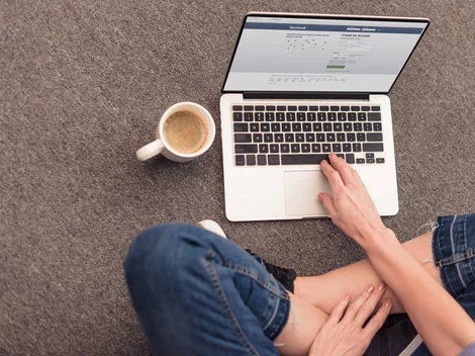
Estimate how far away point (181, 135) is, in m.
0.999
